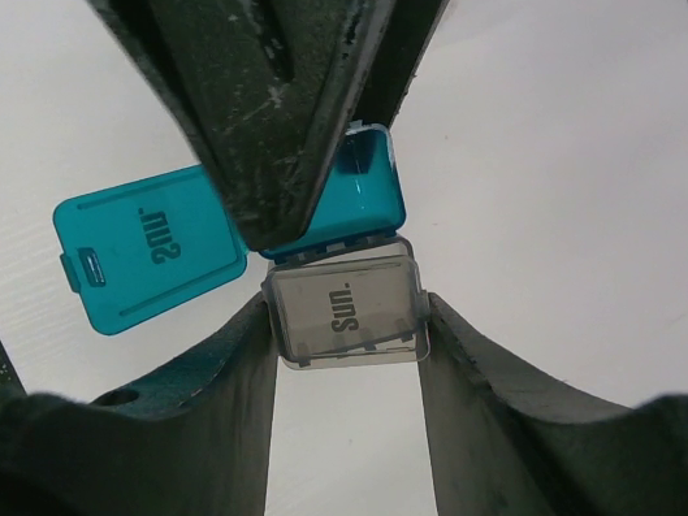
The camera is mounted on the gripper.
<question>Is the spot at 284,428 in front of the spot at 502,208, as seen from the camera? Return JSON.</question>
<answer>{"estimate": true}</answer>
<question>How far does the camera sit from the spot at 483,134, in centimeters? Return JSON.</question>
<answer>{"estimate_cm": 43.5}</answer>
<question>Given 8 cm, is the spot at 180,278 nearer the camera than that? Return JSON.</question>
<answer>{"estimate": false}</answer>
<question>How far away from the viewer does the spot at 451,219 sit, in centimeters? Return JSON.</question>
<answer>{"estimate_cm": 42.2}</answer>
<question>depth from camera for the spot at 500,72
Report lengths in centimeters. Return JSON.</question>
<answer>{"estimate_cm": 44.3}</answer>
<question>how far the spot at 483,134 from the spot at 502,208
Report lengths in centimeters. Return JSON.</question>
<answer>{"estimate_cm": 6.6}</answer>
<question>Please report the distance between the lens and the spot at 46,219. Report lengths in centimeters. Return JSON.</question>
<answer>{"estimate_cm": 33.2}</answer>
